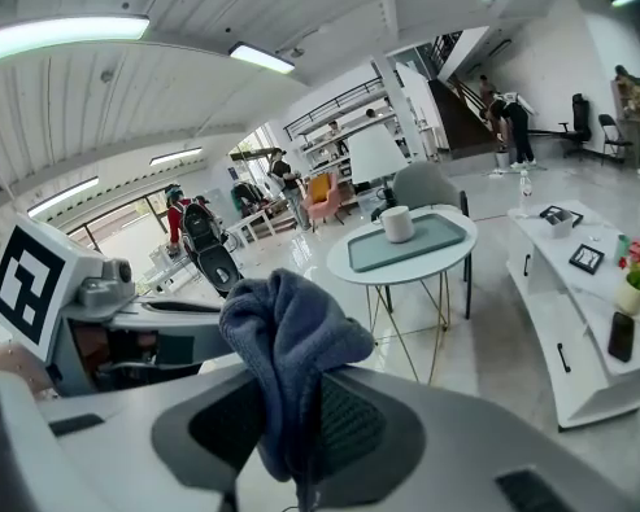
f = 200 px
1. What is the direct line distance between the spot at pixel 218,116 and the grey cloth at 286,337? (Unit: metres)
4.50m
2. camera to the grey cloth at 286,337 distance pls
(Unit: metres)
0.09m
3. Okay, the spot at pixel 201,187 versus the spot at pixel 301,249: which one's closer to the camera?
the spot at pixel 301,249
